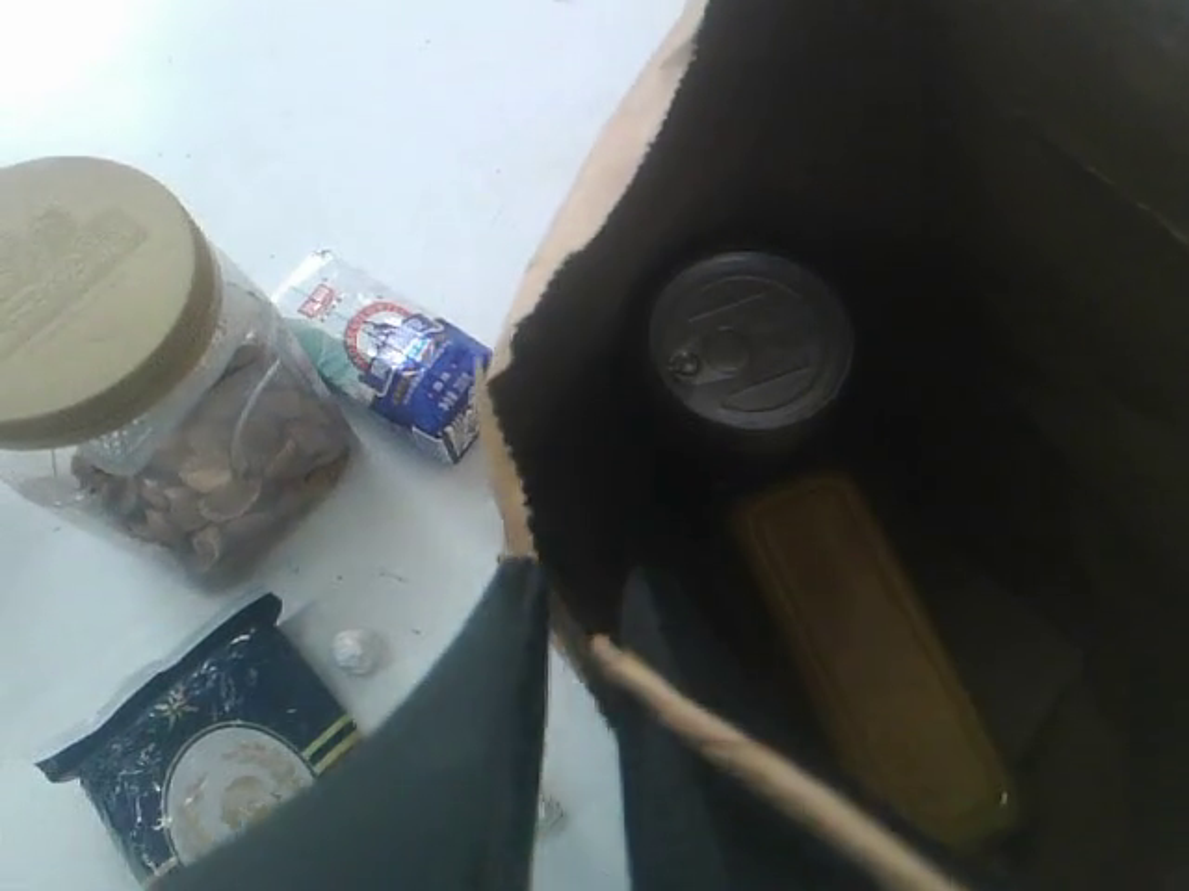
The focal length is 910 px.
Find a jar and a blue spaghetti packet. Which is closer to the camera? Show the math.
Jar: at (168, 409), depth ≈ 28.1 cm
Blue spaghetti packet: at (398, 361), depth ≈ 38.3 cm
Compare the depths: 28.1 < 38.3
Closer to the camera: jar
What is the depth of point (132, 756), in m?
0.323
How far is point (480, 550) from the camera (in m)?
0.401
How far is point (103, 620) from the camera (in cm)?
38.2
